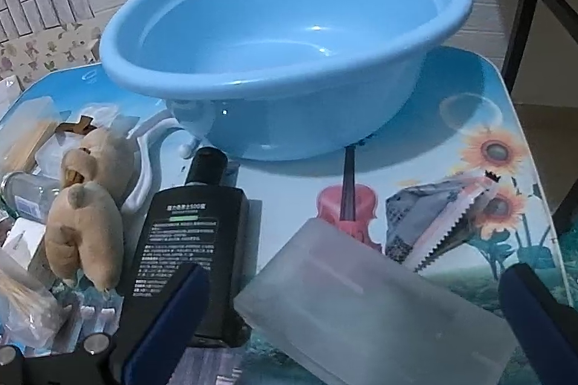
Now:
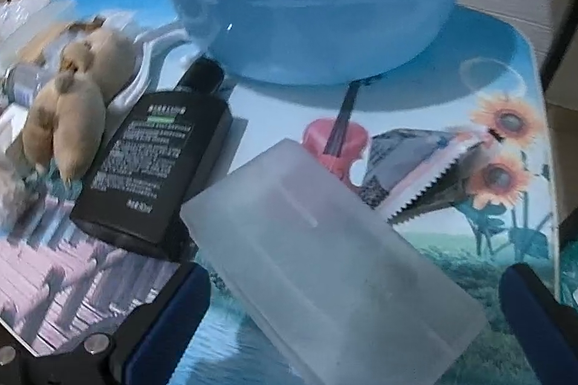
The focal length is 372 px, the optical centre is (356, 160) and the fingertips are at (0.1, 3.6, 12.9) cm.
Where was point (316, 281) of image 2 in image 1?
[376, 339]
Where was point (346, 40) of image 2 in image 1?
[337, 114]
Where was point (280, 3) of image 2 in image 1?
[273, 97]
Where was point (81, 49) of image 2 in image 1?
[82, 157]
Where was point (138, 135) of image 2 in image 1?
[166, 236]
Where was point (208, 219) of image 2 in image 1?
[262, 306]
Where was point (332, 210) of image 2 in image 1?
[369, 274]
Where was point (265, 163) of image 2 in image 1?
[297, 243]
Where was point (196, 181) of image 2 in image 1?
[235, 270]
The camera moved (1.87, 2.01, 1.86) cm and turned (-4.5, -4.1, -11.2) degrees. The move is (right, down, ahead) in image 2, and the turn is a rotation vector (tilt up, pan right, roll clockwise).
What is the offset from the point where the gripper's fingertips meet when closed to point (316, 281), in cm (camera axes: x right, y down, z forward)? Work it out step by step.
Same point in image 1: (376, 339)
Lens distortion: significant, but it mostly cancels in the depth
Corrected for the turn = (376, 339) rotated by (4.5, 4.1, 11.2) degrees = (370, 308)
Disparity in x = 370 − 316 = 54 px
Pixels from centre = 370 − 356 = 14 px
Depth = (focal length × move right − pixels from centre × move ahead) ÷ disparity = (372 × 1.87 − 14 × 1.86) ÷ 54 = (695.64 − 26.04) ÷ 54 = 669.6 ÷ 54 = 12.4 cm
Right of the camera ≈ -1.4 cm
Down from the camera ≈ 4.2 cm
Offset = (right, down, depth) − fingertips = (-1.4, 4.2, 12.4) − (0.1, 3.6, 12.9) = (-1.5, 0.6, -0.5) cm
Between the fingers? yes
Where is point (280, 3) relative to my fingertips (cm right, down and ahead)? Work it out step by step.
Same point in image 1: (273, 97)
Lens distortion: too large to triangulate
Depth ≈ 15.2 cm
Right of the camera ≈ -3.4 cm
Down from the camera ≈ -6.9 cm
Offset = (right, down, depth) − fingertips = (-3.4, -6.9, 15.2) − (0.1, 3.6, 12.9) = (-3.5, -10.5, 2.3) cm
Between the fingers? no
